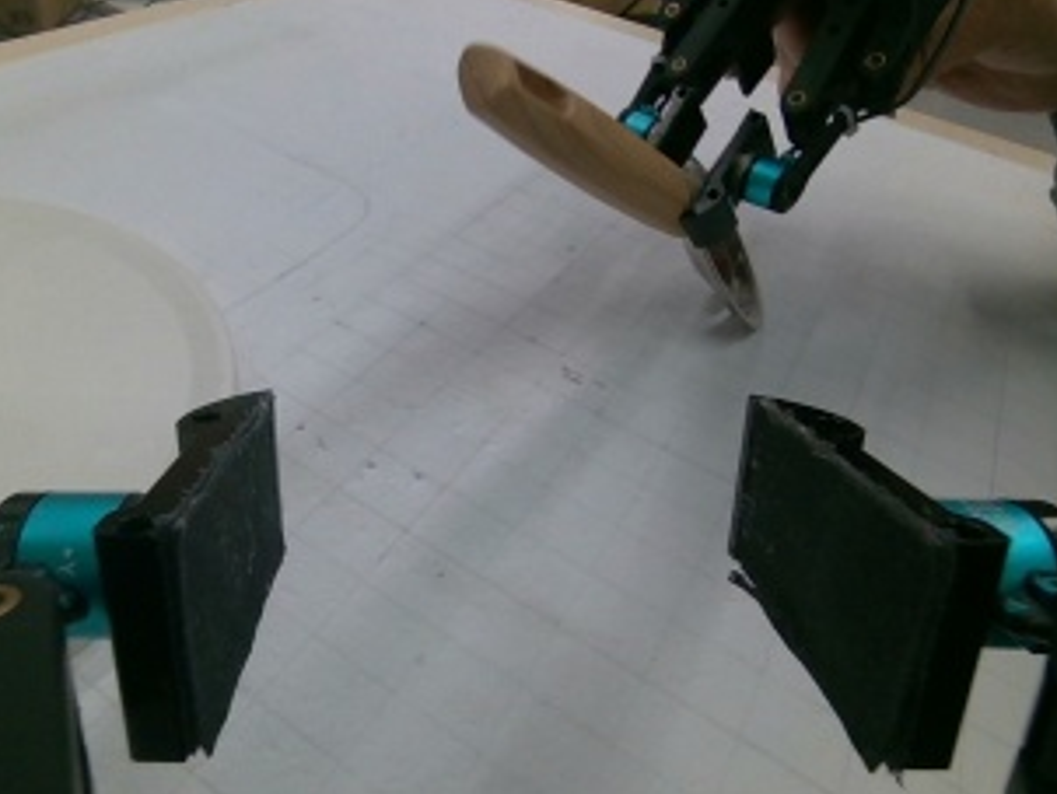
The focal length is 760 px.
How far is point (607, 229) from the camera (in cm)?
34.3
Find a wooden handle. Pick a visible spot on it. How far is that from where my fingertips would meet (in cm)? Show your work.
Where the fingertips would meet: pixel (504, 450), depth ≈ 11.2 cm
Wooden handle: pixel (544, 120), depth ≈ 18.9 cm
Ahead = object depth - fingertip depth = 18.9 - 11.2 = 7.7 cm
Right of the fingertips ≈ 1.7 cm
Down from the fingertips ≈ -7.8 cm
Total distance = √(ahead² + right² + down²) = √(7.7² + 1.7² + (-7.8)²) = 11.1 cm
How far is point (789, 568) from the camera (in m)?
0.091
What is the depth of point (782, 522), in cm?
9.4
